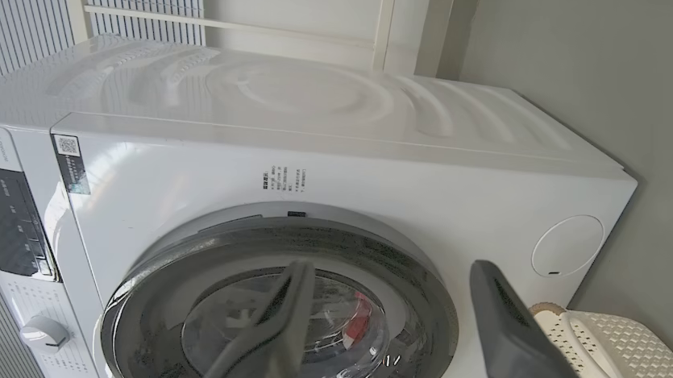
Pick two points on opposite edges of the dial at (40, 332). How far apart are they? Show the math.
Physical size ~ 5.3 cm
Edge pixels: (26, 323), (61, 346)
Apparent size = sqrt((61 - 26)**2 + (346 - 323)**2) = 42 px
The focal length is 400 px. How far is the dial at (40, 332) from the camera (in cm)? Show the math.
Depth = focal length * physical size / apparent size = 400 * 5.3 / 42 = 50.5 cm
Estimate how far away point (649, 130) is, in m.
0.549
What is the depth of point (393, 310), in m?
0.570
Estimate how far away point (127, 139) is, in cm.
40.1
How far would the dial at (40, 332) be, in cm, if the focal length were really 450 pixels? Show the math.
Depth = focal length * physical size / apparent size = 450 * 5.3 / 42 = 56.8 cm
